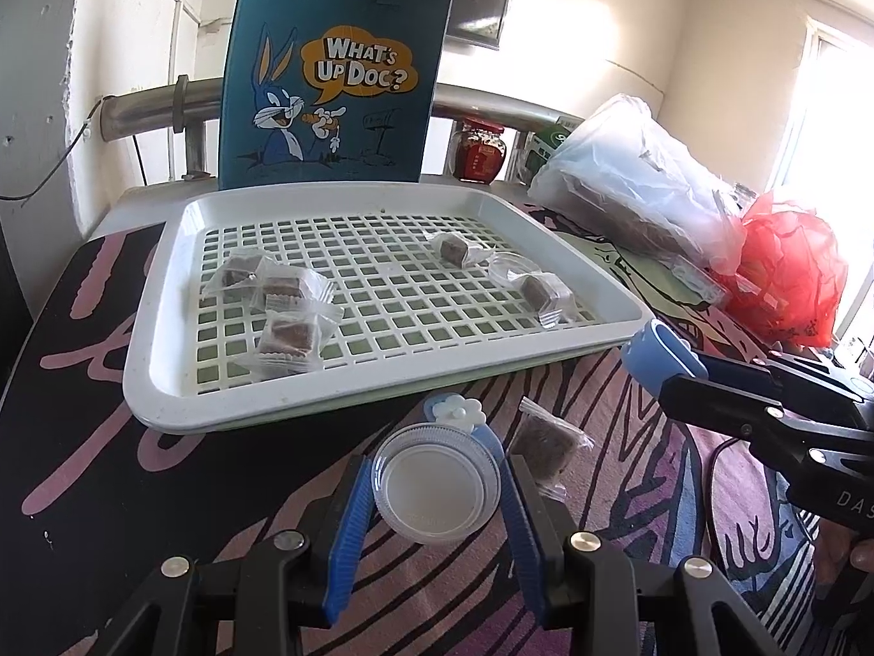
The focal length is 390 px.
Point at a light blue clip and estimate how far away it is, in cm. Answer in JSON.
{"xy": [655, 353], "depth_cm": 13.9}
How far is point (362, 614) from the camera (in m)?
0.115
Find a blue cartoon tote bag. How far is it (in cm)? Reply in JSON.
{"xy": [333, 59], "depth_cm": 34.0}
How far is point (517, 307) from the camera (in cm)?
26.4
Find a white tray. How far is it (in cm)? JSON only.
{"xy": [425, 325], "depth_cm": 22.7}
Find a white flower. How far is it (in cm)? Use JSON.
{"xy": [457, 411], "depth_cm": 16.3}
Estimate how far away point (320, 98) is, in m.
0.367
